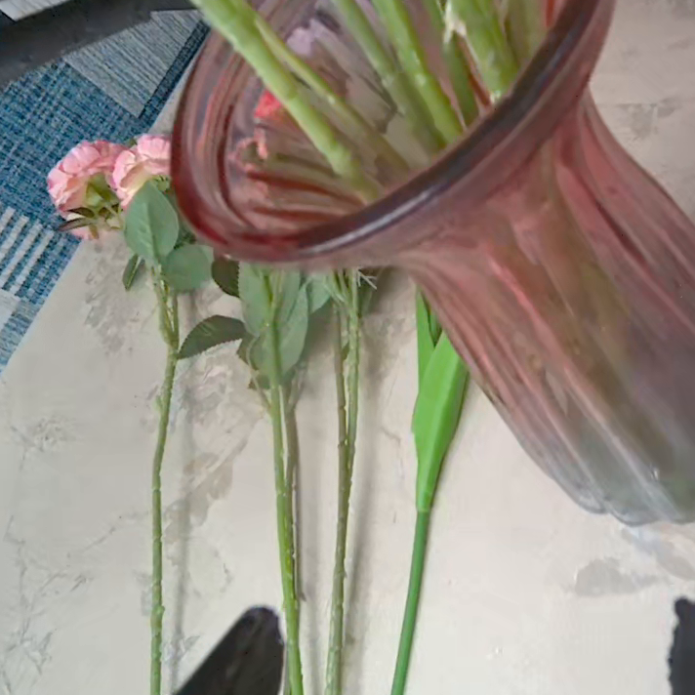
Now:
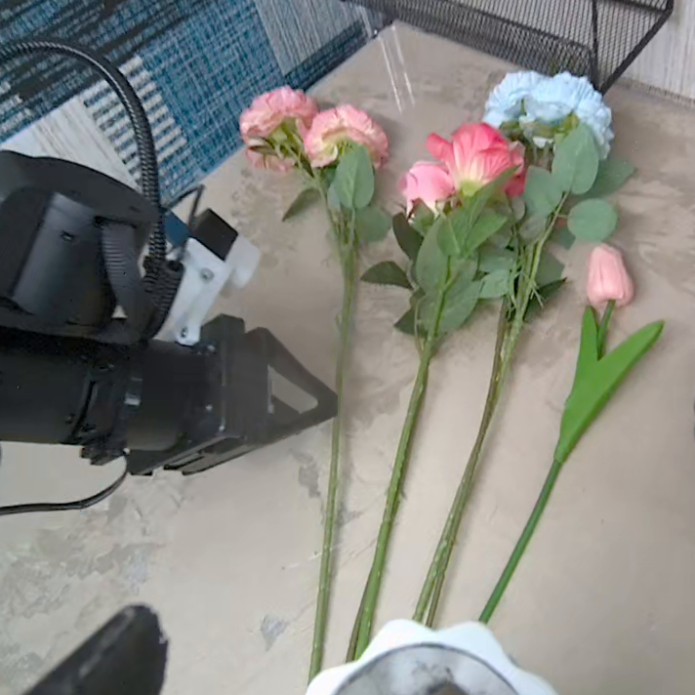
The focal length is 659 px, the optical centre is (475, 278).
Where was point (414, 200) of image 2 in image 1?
hidden
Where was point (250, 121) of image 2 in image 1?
[55, 198]
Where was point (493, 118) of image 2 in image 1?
hidden
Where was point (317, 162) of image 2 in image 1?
[131, 214]
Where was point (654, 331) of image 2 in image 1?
hidden
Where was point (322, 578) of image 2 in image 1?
out of view
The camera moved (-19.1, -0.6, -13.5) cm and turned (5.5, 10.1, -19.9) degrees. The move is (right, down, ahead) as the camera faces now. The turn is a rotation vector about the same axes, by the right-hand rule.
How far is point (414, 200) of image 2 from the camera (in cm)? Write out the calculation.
Same point in image 1: hidden, so can't triangulate
Estimated depth ≈ 56.0 cm
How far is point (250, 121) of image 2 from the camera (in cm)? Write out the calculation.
Same point in image 1: (55, 198)
Lens distortion: small, but non-square pixels can throw off triangulation
Estimated depth ≈ 62.8 cm
